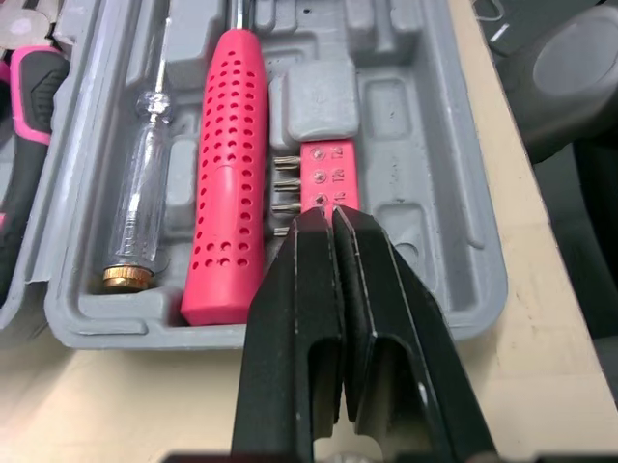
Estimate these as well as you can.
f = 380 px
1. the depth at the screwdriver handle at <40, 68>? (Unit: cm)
about 13.5 cm
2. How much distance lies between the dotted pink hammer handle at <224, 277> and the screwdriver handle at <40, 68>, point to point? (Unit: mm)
about 109 mm
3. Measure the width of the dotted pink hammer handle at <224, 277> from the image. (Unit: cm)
about 2.0 cm
